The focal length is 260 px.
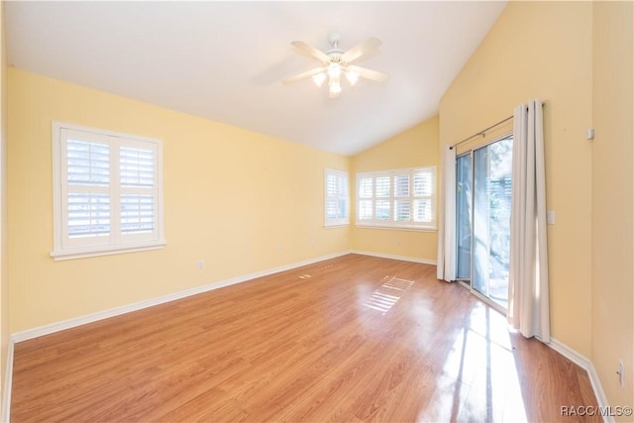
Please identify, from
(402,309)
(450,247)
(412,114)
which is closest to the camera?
(402,309)

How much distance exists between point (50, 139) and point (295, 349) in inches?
125

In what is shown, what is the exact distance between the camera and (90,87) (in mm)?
2834

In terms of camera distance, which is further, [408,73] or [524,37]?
[408,73]

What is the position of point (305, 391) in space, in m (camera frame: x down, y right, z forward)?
(1.26, -0.08, 1.83)

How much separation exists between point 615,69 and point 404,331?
2535 mm

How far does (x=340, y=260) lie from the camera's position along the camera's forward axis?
6.08 metres

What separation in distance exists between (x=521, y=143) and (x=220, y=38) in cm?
309

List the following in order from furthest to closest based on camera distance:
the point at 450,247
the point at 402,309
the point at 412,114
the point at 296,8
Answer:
the point at 412,114, the point at 450,247, the point at 402,309, the point at 296,8

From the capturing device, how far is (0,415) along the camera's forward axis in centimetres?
145

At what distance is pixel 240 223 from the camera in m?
4.39

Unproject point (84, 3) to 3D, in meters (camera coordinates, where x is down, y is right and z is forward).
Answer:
(-1.58, -1.77, 1.99)

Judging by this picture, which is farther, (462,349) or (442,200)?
(442,200)

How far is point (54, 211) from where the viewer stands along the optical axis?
8.67 feet

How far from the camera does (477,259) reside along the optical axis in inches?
147

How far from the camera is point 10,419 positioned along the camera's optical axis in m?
1.60

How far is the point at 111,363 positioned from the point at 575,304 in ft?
12.7

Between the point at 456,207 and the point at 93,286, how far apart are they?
5.08 m

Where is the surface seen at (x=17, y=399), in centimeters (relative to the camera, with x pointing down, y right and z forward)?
(127, -202, 176)

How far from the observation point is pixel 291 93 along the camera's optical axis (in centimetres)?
362

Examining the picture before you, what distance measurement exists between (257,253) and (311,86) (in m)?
2.87

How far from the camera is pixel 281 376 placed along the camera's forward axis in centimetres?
198

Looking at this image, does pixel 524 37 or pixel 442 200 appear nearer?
pixel 524 37
